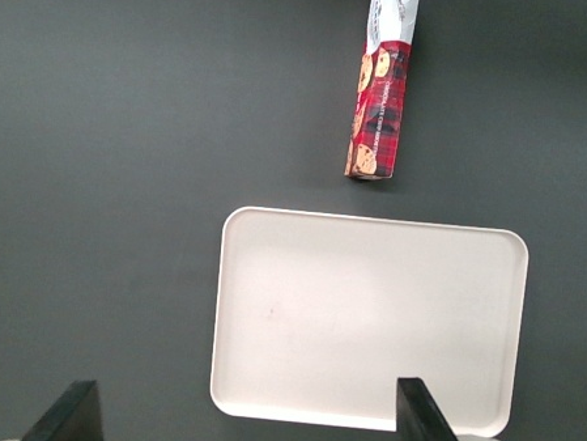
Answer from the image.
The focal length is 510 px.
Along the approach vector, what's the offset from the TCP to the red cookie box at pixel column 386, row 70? Approximately 15.6 inches
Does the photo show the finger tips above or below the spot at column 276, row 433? Above
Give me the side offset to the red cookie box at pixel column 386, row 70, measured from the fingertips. Right by 4.9 inches
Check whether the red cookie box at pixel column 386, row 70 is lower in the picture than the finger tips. No
